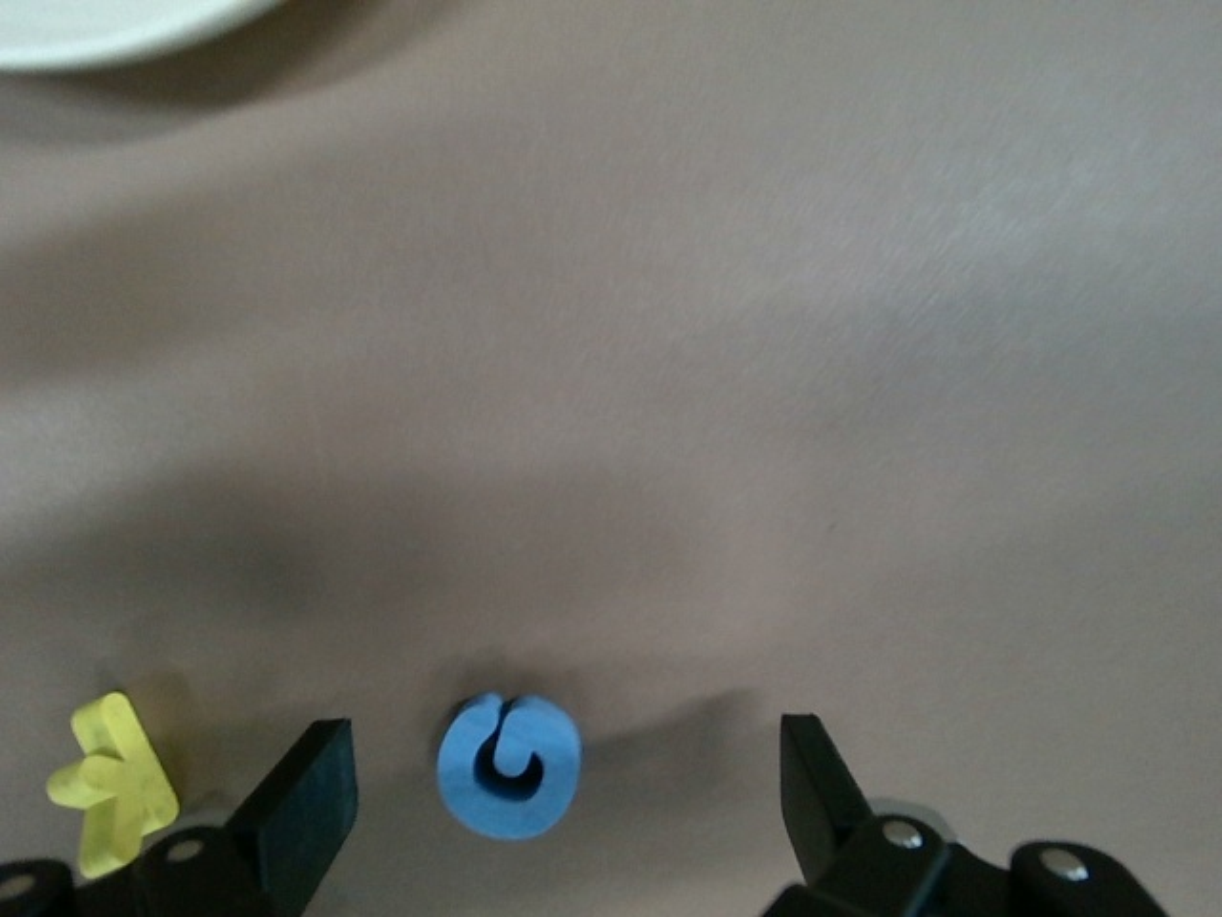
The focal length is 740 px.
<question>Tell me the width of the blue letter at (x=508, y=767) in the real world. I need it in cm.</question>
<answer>3.2</answer>
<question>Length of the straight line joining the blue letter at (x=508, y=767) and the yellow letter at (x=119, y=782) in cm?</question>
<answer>8.6</answer>
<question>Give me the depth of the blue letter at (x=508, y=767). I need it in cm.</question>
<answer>16.3</answer>
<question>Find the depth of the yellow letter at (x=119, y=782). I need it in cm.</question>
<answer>16.1</answer>
